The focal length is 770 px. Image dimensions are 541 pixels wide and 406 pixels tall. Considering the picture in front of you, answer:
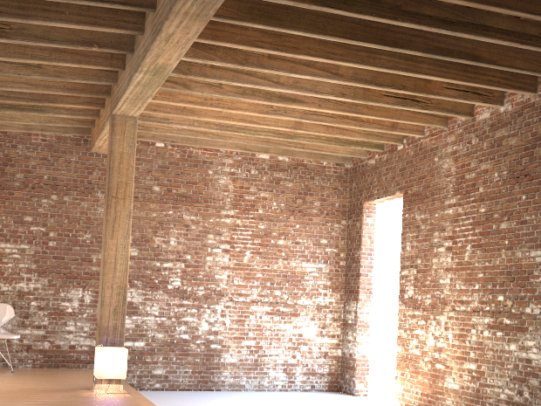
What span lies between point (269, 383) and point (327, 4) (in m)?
7.13

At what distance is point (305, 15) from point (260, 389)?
22.1 ft

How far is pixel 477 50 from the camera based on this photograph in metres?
7.31

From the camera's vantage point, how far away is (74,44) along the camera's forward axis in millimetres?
7283

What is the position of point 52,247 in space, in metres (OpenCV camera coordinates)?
(-3.10, 0.64, 11.02)

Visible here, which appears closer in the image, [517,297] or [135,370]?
[517,297]

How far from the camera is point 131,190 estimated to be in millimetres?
8835

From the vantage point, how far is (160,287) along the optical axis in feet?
37.6

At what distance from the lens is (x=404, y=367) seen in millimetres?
10261

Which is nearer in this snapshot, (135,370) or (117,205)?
(117,205)

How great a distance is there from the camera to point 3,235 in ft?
35.6

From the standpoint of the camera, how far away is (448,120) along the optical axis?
9838 millimetres

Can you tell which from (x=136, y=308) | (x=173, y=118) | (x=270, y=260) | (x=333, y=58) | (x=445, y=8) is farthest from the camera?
(x=270, y=260)

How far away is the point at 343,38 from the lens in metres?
6.87

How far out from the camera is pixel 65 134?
11.3m

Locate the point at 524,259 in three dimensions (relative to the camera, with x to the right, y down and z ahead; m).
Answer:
(2.70, 0.60, 8.07)

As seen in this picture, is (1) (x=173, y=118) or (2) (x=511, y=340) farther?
(1) (x=173, y=118)

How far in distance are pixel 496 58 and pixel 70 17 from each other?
3904 millimetres

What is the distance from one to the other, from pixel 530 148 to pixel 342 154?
410 cm

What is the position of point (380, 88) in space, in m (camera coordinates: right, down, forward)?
(1.17, -1.21, 8.30)

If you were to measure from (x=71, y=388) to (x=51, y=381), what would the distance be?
0.82m

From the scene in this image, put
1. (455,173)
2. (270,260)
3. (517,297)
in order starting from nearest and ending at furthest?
(517,297) → (455,173) → (270,260)

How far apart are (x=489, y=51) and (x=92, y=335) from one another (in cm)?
680
